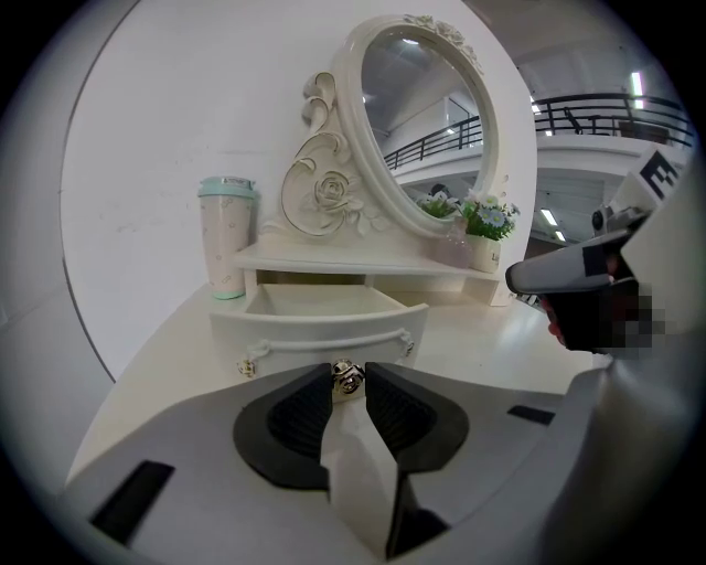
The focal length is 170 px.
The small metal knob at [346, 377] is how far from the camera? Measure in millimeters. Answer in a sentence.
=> In camera coordinates, the small metal knob at [346, 377] has a depth of 98 millimeters.
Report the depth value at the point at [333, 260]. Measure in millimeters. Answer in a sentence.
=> In this image, the depth of the point at [333, 260] is roughly 191 millimeters.
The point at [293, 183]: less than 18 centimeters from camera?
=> No.
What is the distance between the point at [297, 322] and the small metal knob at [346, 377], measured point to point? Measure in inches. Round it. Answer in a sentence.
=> The segment joining the point at [297, 322] and the small metal knob at [346, 377] has a length of 2 inches.
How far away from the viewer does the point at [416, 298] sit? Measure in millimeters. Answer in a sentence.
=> The range from the camera to the point at [416, 298] is 362 millimeters.
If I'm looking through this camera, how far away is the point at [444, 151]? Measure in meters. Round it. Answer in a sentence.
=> The range from the camera to the point at [444, 151] is 2.93 meters.
